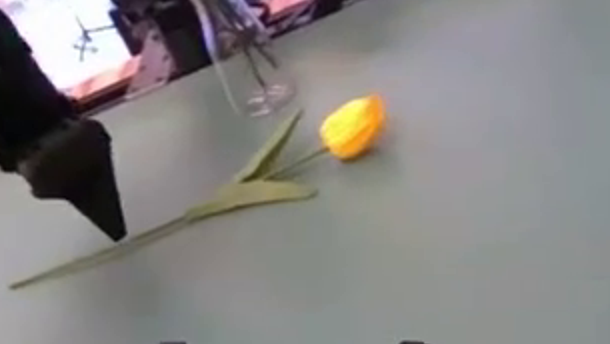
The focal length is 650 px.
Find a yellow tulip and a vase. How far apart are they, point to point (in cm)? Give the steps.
Yellow tulip: at (353, 125), depth: about 44.4 cm
Vase: at (259, 87), depth: about 58.2 cm
Offset across the image: about 8.6 cm
Depth offset = 58.2 - 44.4 = 13.8 cm
Distance = sqrt(offset across the image^2 + depth offset^2) = sqrt(8.6^2 + 13.8^2) = 16.3 cm
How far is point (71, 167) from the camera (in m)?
0.39
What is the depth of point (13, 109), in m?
0.40
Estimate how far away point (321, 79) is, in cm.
55.7
